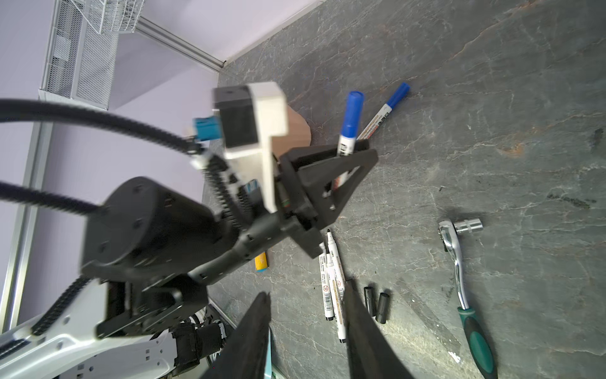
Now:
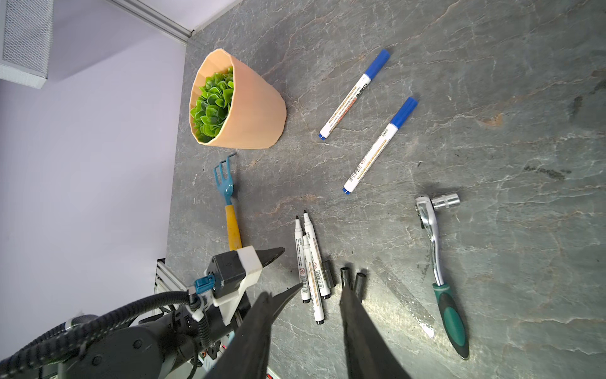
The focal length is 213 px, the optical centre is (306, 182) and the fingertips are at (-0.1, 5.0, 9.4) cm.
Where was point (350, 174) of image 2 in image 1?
[372, 196]
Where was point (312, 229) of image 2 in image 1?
[336, 247]
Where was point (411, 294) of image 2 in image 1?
[435, 317]
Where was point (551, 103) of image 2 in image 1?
[572, 135]
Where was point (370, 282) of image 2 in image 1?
[393, 302]
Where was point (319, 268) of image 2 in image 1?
[342, 287]
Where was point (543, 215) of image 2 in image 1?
[569, 243]
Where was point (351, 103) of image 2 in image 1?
[373, 130]
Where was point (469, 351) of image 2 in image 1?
[498, 378]
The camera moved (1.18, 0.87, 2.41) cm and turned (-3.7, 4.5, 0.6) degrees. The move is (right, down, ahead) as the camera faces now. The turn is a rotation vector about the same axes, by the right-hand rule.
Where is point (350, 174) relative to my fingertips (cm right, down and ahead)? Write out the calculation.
Match in image 1: (372, 196)
Lens distortion: small
Corrected for the turn = (372, 196) rotated by (3.7, -4.5, -0.6) degrees = (354, 181)
Disparity in y = 181 - 174 = 7 px, too small to triangulate
Estimated depth ≈ 30.7 cm
Right of the camera = (x - centre x) · depth / focal length = (350 - 306) · 30.7 / 213 = 6.3 cm
Down from the camera = (y - centre y) · depth / focal length = (174 - 182) · 30.7 / 213 = -1.2 cm
From the fingertips = (right, down, depth) - fingertips = (6.3, -1.2, 30.7) - (-0.1, 5.0, 9.4) = (6.4, -6.2, 21.3) cm
Would closing now pinch that exact spot? no
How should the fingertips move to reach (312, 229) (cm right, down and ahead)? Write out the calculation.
Match in image 1: (336, 247)
Lens distortion: small
Corrected for the turn = (336, 247) rotated by (3.7, -4.5, -0.6) degrees = (319, 232)
Disparity in x = 319 - 312 = 7 px, too small to triangulate
Estimated depth ≈ 33.2 cm
Right of the camera ≈ 0.9 cm
Down from the camera ≈ 6.8 cm
From the fingertips = (right, down, depth) - fingertips = (0.9, 6.8, 33.2) - (-0.1, 5.0, 9.4) = (1.0, 1.8, 23.8) cm
Would closing now pinch that exact spot? no
